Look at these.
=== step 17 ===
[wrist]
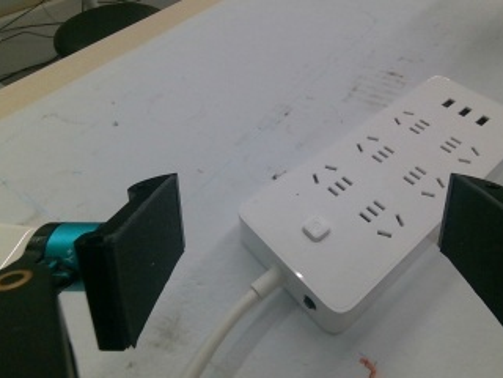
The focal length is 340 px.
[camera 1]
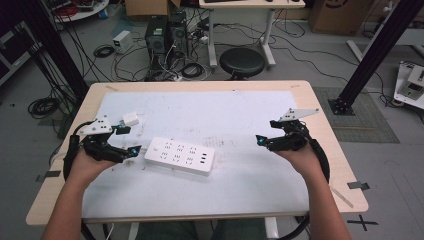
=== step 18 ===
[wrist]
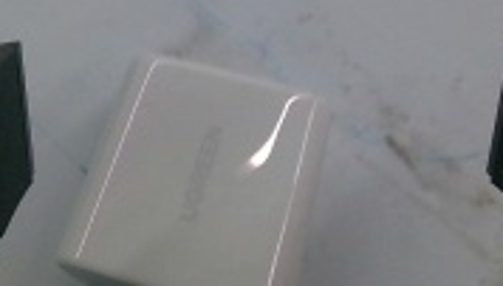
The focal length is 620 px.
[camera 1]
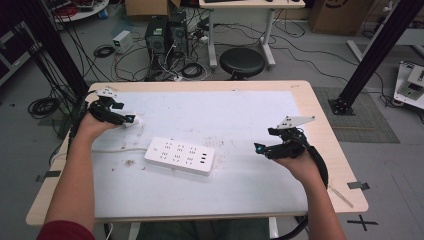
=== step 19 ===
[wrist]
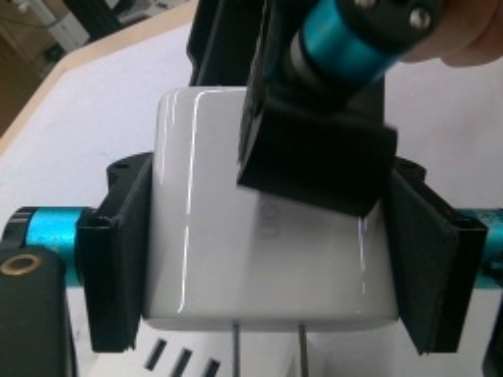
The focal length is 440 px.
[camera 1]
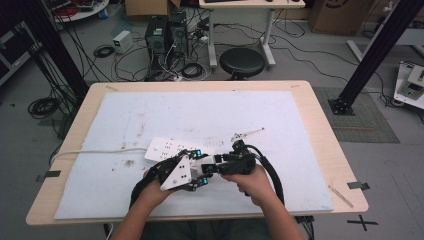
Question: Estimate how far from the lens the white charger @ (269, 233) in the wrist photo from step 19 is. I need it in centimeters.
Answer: The white charger @ (269, 233) in the wrist photo from step 19 is at a depth of 9.0 cm.

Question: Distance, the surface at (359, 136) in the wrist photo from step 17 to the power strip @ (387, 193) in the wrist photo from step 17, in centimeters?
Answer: A string stretched from the surface at (359, 136) in the wrist photo from step 17 to the power strip @ (387, 193) in the wrist photo from step 17 would measure 5.3 cm.

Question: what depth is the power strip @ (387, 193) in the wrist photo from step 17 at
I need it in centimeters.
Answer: The camera sees the power strip @ (387, 193) in the wrist photo from step 17 at a depth of 20.0 cm.

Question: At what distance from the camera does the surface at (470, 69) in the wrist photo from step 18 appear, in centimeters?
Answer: The surface at (470, 69) in the wrist photo from step 18 lies at roughly 16.9 cm from the camera.

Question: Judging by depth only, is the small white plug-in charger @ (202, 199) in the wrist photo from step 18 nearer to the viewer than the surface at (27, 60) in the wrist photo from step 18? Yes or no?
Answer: Yes

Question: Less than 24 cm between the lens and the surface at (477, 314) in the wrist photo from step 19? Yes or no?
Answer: Yes

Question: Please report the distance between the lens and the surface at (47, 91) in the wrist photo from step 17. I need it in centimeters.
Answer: The estimated depth of the surface at (47, 91) in the wrist photo from step 17 from the camera is 36.9 cm.

